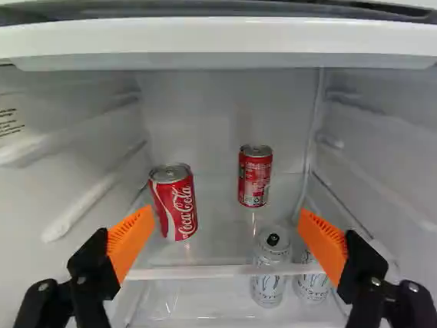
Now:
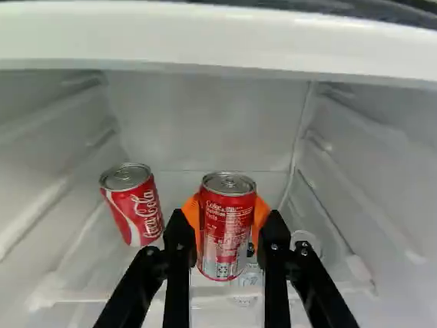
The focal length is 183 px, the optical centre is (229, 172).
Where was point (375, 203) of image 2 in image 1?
[388, 186]
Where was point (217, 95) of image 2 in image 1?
[235, 105]
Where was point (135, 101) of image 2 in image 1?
[165, 113]
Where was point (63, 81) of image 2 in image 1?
[113, 95]
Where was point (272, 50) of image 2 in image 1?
[296, 41]
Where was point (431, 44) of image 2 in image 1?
[399, 31]
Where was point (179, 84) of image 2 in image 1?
[202, 97]
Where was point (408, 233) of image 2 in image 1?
[420, 206]
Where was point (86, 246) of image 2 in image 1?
hidden
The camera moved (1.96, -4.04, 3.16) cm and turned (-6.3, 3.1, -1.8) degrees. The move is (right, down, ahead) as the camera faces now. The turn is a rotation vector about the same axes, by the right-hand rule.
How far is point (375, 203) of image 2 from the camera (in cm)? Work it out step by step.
In image 1: (388, 186)
Lens distortion: small
Corrected for the turn = (388, 186) rotated by (6.3, -3.1, 1.8) degrees = (371, 170)
Shift in y = 170 − 203 = -33 px
Pixels from centre = 170 − 172 = -2 px
Depth = (focal length × move down − pixels from centre × move ahead) ÷ shift = (183 × (-4.04) − (-2) × 3.16) ÷ (-33) = (-739.32 − (-6.32)) ÷ (-33) = -733 ÷ (-33) = 22.2 cm
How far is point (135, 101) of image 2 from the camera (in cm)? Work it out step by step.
In image 1: (165, 113)
Lens distortion: small
Corrected for the turn = (165, 113) rotated by (6.3, -3.1, 1.8) degrees = (153, 86)
Shift in x = 153 − 135 = 18 px
Pixels from centre = 153 − 229 = -76 px
Depth = (focal length × move right − pixels from centre × move ahead) ÷ shift = (183 × 1.96 − (-76) × 3.16) ÷ 18 = (358.68 − (-240.16)) ÷ 18 = 598.84 ÷ 18 = 33.3 cm
